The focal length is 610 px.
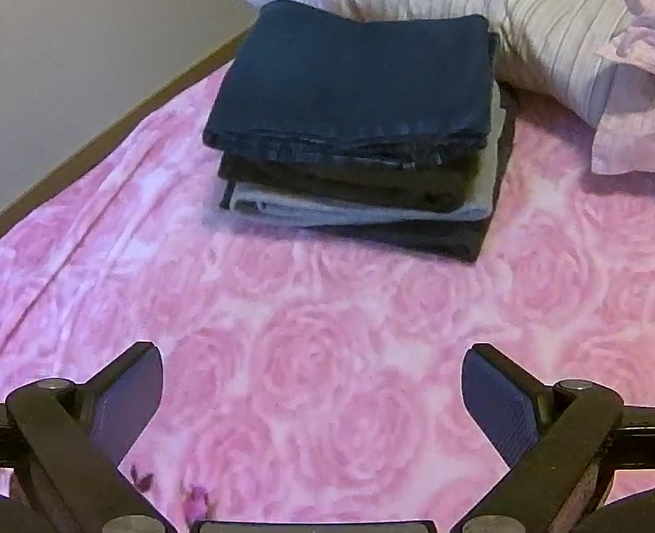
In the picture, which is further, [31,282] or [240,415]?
[31,282]

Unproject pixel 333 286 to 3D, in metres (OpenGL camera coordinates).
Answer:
(0.006, -0.019, -0.597)

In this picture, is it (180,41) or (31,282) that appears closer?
(31,282)

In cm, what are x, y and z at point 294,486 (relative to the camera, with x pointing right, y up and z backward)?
(-2.6, -17.9, -47.1)

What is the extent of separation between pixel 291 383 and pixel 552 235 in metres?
0.299

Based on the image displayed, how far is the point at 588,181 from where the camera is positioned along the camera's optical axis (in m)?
0.624

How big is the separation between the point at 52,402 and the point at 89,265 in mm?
603

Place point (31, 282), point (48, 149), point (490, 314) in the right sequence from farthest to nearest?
1. point (48, 149)
2. point (31, 282)
3. point (490, 314)

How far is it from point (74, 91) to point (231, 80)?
1224mm

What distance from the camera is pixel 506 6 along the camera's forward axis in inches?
26.65

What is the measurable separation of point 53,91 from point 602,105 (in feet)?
5.011

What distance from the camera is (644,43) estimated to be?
1.849 ft

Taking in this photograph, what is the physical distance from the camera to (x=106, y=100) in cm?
176.8

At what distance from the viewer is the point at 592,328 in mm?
520

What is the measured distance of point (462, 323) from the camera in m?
0.551

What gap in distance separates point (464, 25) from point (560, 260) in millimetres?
290

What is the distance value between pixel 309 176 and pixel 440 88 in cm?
16.9

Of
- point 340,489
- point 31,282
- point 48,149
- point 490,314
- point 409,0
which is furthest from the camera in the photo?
point 48,149

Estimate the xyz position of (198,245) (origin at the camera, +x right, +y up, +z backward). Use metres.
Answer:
(-0.140, 0.022, -0.650)

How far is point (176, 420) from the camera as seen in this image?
0.519 m

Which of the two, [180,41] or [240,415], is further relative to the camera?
[180,41]

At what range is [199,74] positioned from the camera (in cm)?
198.1

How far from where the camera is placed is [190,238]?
2.161ft
